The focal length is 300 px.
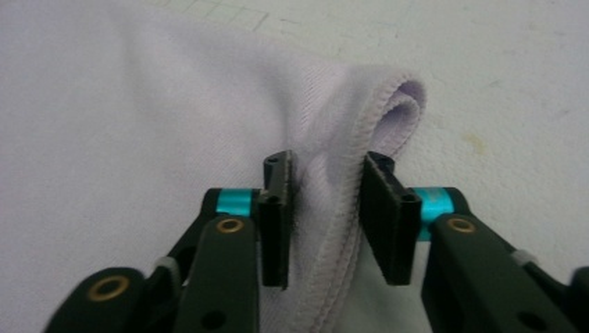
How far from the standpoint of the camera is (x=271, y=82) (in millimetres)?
125

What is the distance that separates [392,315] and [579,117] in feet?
0.34

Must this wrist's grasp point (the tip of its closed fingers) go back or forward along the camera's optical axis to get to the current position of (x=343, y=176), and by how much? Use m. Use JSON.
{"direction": "back", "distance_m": 0.024}

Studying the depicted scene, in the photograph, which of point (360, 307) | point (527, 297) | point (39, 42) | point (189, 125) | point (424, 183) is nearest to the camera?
point (527, 297)

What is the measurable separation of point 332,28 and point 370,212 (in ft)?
0.39

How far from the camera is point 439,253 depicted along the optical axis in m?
0.06

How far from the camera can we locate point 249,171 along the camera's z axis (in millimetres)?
108

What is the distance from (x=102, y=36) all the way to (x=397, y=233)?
8.47 inches

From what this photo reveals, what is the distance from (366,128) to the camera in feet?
0.29

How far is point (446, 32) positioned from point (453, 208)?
11.3 centimetres

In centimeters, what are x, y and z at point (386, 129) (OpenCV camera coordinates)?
(3.1, -1.2, 10.1)

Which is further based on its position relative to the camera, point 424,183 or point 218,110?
point 218,110

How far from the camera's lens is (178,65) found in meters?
0.16

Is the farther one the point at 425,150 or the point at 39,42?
the point at 39,42

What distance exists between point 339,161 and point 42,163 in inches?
5.81

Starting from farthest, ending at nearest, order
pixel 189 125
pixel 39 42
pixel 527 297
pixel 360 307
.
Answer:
pixel 39 42, pixel 189 125, pixel 360 307, pixel 527 297

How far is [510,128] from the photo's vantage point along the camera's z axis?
117 millimetres

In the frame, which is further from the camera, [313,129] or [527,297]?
[313,129]

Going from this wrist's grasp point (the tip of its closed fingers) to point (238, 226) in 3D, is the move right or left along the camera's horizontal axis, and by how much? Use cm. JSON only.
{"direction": "left", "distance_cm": 2.2}

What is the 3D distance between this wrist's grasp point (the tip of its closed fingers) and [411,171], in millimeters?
35

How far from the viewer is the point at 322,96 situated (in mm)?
104

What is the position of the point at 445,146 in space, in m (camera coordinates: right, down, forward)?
(0.059, -0.008, 0.117)

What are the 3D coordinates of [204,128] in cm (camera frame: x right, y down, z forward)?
(-3.8, -1.6, 12.8)

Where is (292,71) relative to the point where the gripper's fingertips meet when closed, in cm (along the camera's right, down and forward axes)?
(-1.0, -4.3, 0.4)

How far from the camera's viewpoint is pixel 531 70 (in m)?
0.13

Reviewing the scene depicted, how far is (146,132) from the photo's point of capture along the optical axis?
142 millimetres

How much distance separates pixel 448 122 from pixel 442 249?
76 millimetres
